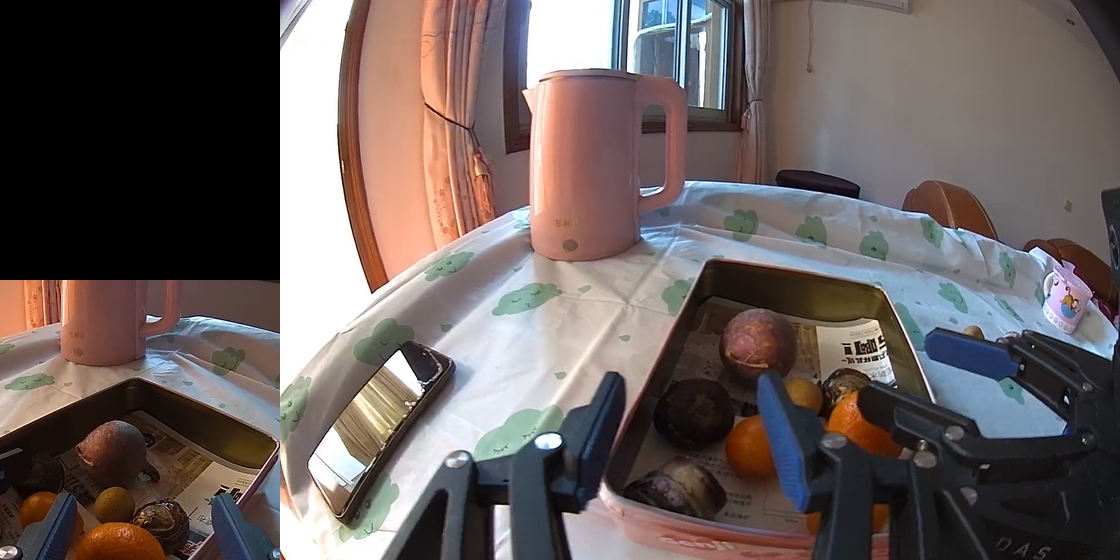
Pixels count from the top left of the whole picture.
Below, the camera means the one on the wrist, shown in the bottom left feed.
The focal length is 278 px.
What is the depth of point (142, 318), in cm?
39.5
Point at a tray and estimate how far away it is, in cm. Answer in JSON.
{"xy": [209, 432], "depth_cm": 23.0}
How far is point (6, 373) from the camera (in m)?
0.375
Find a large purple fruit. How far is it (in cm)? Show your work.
Location: (113, 460)
Edges: (79, 462), (146, 450)
Size in pixels = √((146 − 79)² + (462 − 450)²) = 68 px
Real size ≈ 4.8 cm
Distance from the camera = focal length × real size ÷ size in pixels = 278 × 4.8 ÷ 68 = 19.6 cm
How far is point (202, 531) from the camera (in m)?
0.170
